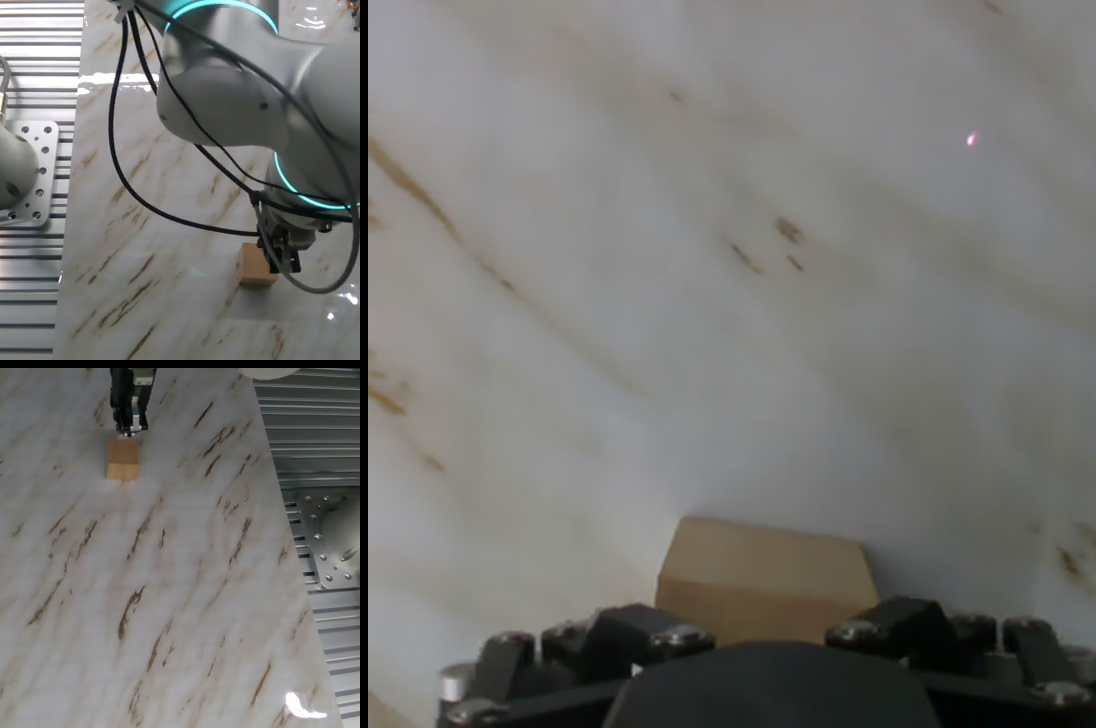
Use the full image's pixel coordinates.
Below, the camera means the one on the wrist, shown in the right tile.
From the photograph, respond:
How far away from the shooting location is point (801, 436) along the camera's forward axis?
0.970ft

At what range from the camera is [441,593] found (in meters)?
0.305

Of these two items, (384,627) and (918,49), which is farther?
(384,627)

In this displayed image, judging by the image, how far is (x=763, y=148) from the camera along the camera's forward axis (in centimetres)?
28.9

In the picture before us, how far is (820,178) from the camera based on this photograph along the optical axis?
28.9cm

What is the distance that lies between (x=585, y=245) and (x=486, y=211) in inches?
1.29

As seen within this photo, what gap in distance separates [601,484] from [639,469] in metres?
0.013

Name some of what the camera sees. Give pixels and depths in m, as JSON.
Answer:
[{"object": "table", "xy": [739, 263], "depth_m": 0.292}, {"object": "block", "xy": [765, 579], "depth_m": 0.212}]

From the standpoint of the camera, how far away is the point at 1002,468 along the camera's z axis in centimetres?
29.4

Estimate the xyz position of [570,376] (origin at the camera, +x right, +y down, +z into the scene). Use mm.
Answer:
(-52, 4, 298)

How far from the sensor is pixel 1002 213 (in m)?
0.287

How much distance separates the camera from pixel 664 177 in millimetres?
291

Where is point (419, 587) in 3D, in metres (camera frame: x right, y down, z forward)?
(-0.101, 0.073, 0.305)

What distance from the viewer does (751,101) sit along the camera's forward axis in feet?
0.946

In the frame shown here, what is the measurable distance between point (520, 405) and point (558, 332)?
0.027 m

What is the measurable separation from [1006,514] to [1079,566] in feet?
0.098
